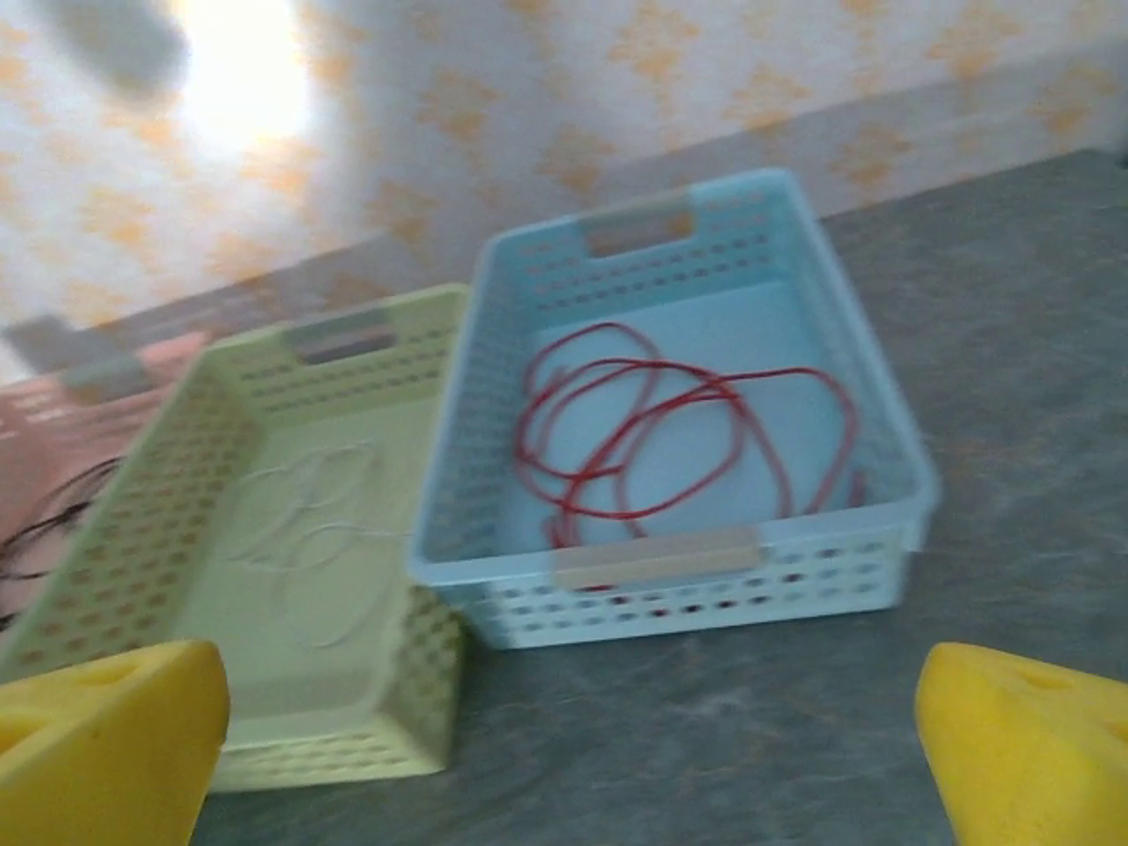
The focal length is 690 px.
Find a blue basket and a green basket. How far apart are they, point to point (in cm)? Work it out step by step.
Blue basket: at (723, 268), depth ~ 48.9 cm
Green basket: at (355, 709), depth ~ 24.7 cm
Offset across the image ~ 28.1 cm
Depth offset = 48.9 - 24.7 = 24.2 cm
Straight-line distance = sqrt(offset across the image**2 + depth offset**2) = sqrt(28.1**2 + 24.2**2) = 37.1 cm
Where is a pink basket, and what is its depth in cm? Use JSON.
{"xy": [60, 432], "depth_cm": 56.7}
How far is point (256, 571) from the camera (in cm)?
42.5
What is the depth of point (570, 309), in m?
0.516
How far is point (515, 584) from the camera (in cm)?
27.6
